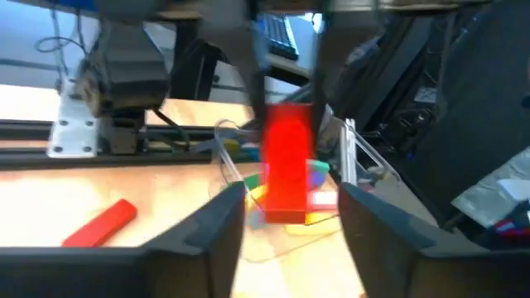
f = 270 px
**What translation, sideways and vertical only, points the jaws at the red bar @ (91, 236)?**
Slide 19.7cm to the left and 12.5cm down.

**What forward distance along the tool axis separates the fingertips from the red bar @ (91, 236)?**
About 13.7cm along the axis.

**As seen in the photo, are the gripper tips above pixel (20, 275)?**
Yes.

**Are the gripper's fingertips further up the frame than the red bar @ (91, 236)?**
Yes.

